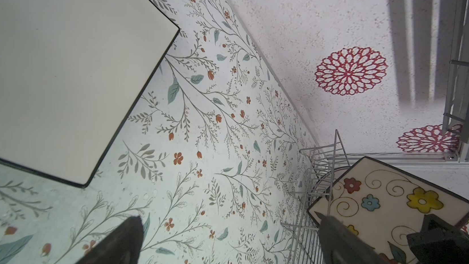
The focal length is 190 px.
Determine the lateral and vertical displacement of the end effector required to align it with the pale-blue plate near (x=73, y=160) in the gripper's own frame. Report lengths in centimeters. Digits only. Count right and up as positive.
not visible

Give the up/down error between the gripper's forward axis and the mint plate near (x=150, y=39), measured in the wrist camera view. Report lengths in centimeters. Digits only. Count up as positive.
not found

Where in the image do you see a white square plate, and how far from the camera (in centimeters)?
(x=48, y=61), 18.0 centimeters

